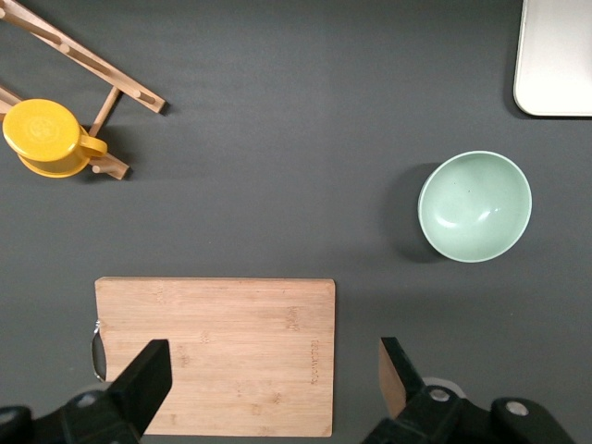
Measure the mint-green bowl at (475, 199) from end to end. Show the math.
Actual span: about 13.1 cm
Opposite edges: (445, 162), (505, 251)
Span in pixels = sqrt((505 - 445)^2 + (251 - 162)^2) = 107 px
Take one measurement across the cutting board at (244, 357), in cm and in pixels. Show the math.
Actual span: about 32.5 cm
Opposite edges: (106, 356), (333, 358)
Span in pixels = sqrt((333 - 106)^2 + (358 - 356)^2) = 227 px
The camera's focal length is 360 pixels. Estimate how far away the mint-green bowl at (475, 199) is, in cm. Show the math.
Distance = focal length * actual span / span in pixels = 360 * 13.1 / 107 = 44.1 cm
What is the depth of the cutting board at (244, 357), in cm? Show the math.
Distance = focal length * actual span / span in pixels = 360 * 32.5 / 227 = 51.5 cm
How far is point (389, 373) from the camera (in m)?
0.130
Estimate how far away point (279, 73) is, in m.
0.454
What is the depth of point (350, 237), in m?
0.488
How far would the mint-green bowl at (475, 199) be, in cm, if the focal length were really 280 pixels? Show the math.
Distance = focal length * actual span / span in pixels = 280 * 13.1 / 107 = 34.3 cm
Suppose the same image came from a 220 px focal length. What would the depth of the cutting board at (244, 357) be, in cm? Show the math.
Distance = focal length * actual span / span in pixels = 220 * 32.5 / 227 = 31.5 cm
